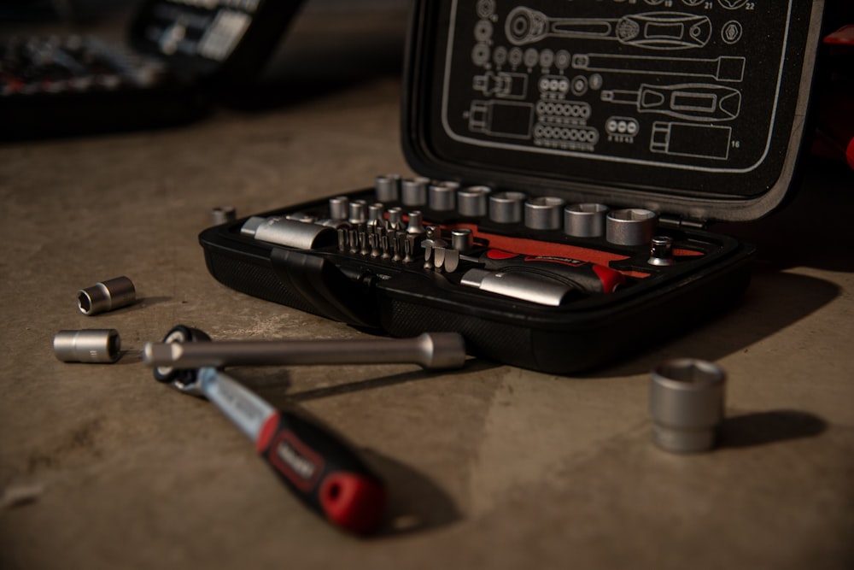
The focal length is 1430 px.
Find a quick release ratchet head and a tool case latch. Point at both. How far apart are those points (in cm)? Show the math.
Quick release ratchet head: pixel (179, 374), depth ≈ 57.4 cm
Tool case latch: pixel (326, 287), depth ≈ 60.2 cm
Gap across the image ≈ 6.7 cm
Depth gap = 60.2 − 57.4 = 2.8 cm
Total distance = √(gap across the image² + depth gap²) = √(6.7² + 2.8²) = 7.3 cm
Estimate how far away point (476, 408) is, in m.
0.56
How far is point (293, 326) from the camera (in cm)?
65.3
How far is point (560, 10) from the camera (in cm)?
73.5
